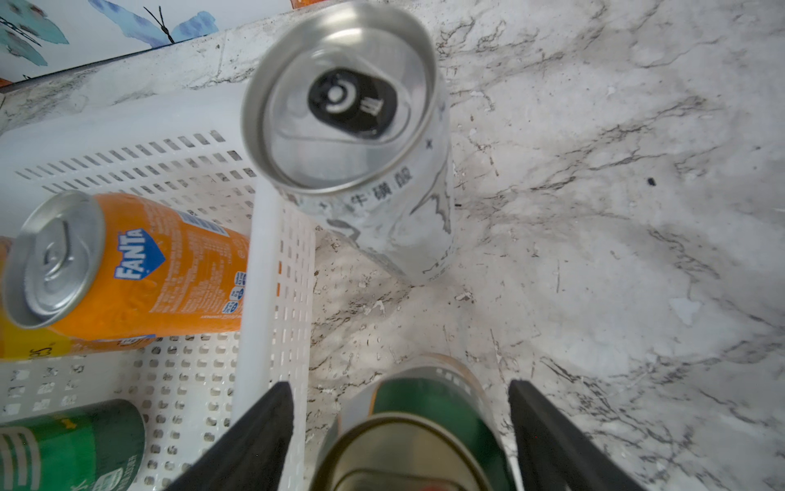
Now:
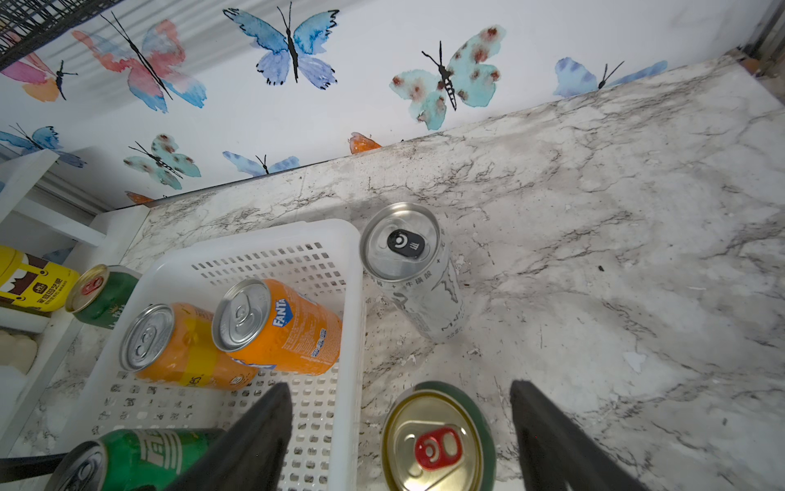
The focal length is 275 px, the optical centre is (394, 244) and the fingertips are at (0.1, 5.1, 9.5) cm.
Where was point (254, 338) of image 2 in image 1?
[77, 302]
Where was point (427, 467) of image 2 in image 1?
out of view
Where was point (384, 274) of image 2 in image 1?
[300, 177]
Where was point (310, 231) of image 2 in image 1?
[194, 108]
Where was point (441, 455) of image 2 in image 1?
out of view
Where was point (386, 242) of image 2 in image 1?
[307, 102]
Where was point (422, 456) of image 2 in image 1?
out of view
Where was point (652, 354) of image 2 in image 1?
[710, 302]
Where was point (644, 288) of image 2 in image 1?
[710, 210]
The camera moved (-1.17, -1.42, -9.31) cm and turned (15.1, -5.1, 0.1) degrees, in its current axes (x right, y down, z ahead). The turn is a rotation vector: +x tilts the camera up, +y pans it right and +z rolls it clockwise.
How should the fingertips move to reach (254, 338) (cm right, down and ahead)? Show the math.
In image 1: (77, 302)
Lens distortion: small
Without the rotation = (77, 302) rotated by (-15.1, 5.1, -0.1) degrees = (104, 375)
Parallax in x = 104 − 254 = -150 px
Pixels from centre = 104 − 394 = -290 px
Depth = (focal length × move right − pixels from centre × move ahead) ÷ parallax = (275 × (-1.17) − (-290) × (-9.31)) ÷ (-150) = (-321.75 − 2699.9) ÷ (-150) = -3021.65 ÷ (-150) = 20.1 cm
Right of the camera ≈ -10.3 cm
Down from the camera ≈ 6.4 cm
From the fingertips = (right, down, depth) − fingertips = (-10.3, 6.4, 20.1) − (0.1, 5.1, 9.5) = (-10.4, 1.3, 10.6) cm
Between the fingers? no
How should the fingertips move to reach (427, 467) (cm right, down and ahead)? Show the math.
In image 1: out of view, so can't triangulate
Depth by eye ≈ 14.1 cm
Right of the camera ≈ 1.7 cm
Down from the camera ≈ 10.7 cm
From the fingertips = (right, down, depth) − fingertips = (1.7, 10.7, 14.1) − (0.1, 5.1, 9.5) = (1.6, 5.6, 4.6) cm
Between the fingers? no
